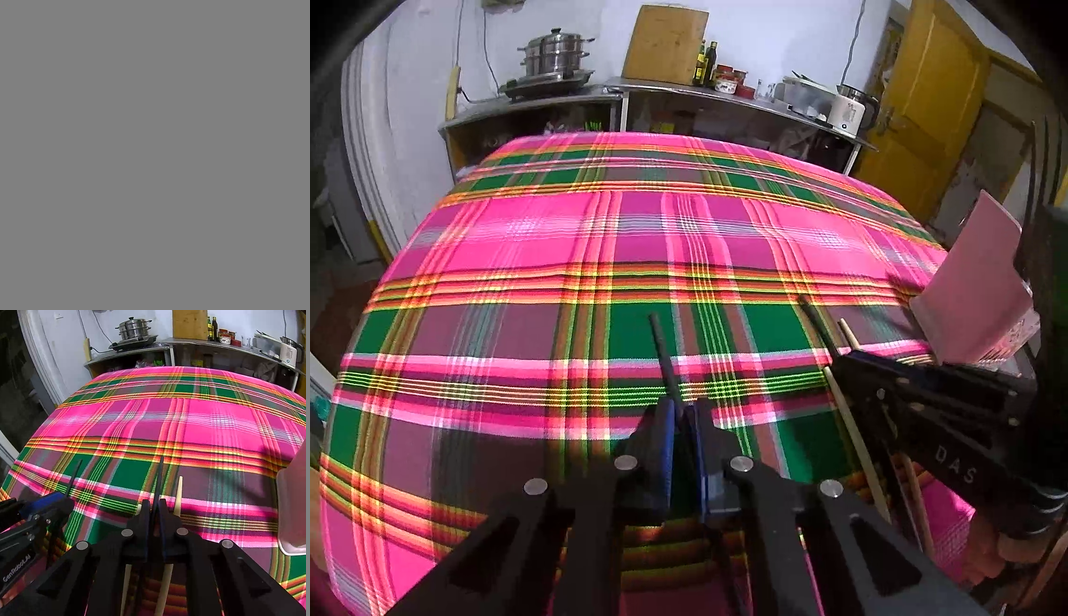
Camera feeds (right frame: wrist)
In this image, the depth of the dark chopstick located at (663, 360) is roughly 5.6 in.
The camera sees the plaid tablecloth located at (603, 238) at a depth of 7.6 in.
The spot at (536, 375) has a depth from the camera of 5.0 in.
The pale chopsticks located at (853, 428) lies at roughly 5.3 in from the camera.
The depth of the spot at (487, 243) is 6.8 in.
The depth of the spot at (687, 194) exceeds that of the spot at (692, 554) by 6.3 in.
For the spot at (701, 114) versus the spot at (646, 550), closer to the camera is the spot at (646, 550).
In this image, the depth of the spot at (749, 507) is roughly 2.5 in.
